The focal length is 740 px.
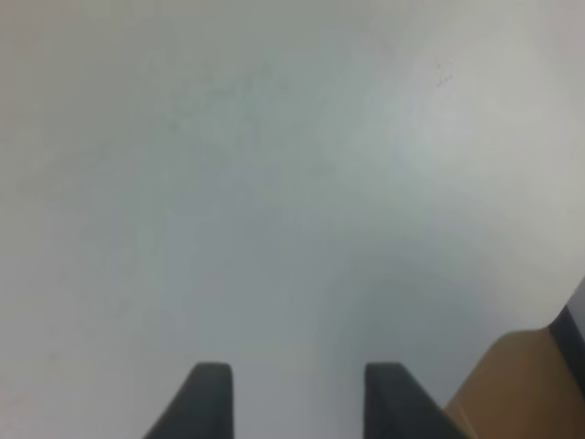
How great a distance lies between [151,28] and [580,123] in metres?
0.314

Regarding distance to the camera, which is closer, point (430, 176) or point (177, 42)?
point (177, 42)

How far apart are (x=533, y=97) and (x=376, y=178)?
15.6 cm

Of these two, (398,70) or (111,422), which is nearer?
(111,422)

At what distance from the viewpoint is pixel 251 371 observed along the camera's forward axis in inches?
11.60

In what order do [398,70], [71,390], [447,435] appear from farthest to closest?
1. [398,70]
2. [71,390]
3. [447,435]

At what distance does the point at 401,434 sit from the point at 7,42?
207 millimetres

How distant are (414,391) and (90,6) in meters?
0.212

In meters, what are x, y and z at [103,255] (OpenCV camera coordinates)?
(-0.066, 0.012, 0.261)

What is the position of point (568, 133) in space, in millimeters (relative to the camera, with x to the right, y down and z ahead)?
(175, -55, 476)

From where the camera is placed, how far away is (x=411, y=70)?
15.09 inches

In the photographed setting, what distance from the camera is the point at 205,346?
283 mm

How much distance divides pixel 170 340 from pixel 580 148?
1.059ft

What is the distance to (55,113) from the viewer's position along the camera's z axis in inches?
10.07

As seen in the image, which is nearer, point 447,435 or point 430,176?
point 447,435

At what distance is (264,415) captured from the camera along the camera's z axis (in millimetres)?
296

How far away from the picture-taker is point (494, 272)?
0.405 meters

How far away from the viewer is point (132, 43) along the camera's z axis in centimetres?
27.9

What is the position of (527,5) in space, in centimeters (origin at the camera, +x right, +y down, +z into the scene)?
(14.6, -13.3, 46.6)

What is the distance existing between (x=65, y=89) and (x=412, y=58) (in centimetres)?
19.3

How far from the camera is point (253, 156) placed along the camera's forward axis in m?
0.310

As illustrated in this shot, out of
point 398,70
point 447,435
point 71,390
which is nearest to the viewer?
point 447,435

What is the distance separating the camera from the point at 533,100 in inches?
17.92
